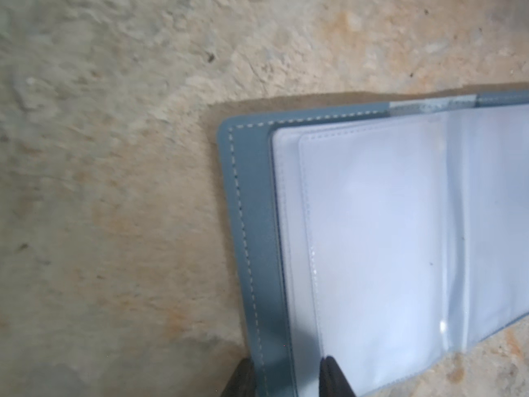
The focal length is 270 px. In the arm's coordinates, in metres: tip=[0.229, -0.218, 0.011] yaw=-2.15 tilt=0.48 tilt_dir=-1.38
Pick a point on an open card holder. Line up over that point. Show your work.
Open card holder: at (374, 230)
Spot straight below the gripper: (279, 366)
Gap right in the image ≈ 0.037 m
Gap up in the image ≈ 0.044 m
Image right, in the arm's axes = (cos(yaw), sin(yaw)) = (cos(-2.15), sin(-2.15)) = (-0.547, -0.837)
Image up, in the arm's axes = (-sin(yaw), cos(yaw)) = (0.837, -0.547)
Move = gap right × image right + gap up × image up = 0.037 × (-0.547, -0.837) + 0.044 × (0.837, -0.547) = (0.017, -0.055) m
New position = tip + move = (0.229, -0.218) + (0.017, -0.055) = (0.246, -0.273) m
Length of the move = √(0.017² + (-0.055)²) = 0.058 m
Lined up already (within 0.02 m)? 0.058 ≥ 0.02, so no
